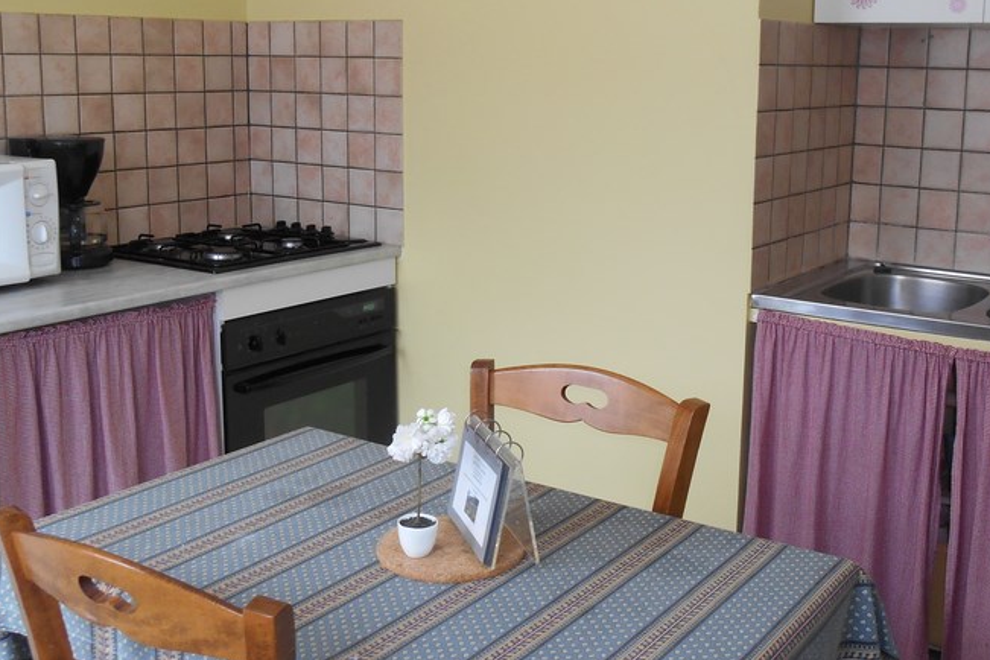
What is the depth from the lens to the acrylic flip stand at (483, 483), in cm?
153.2
